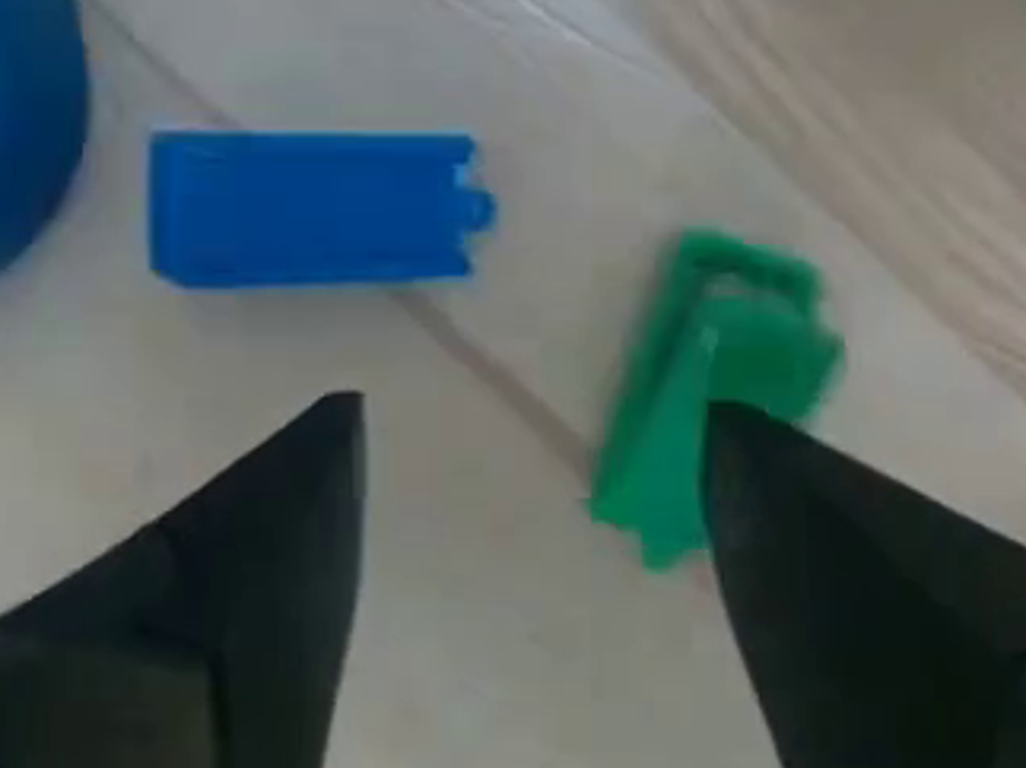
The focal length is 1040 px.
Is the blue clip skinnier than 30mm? Yes.
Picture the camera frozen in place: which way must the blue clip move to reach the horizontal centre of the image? Right.
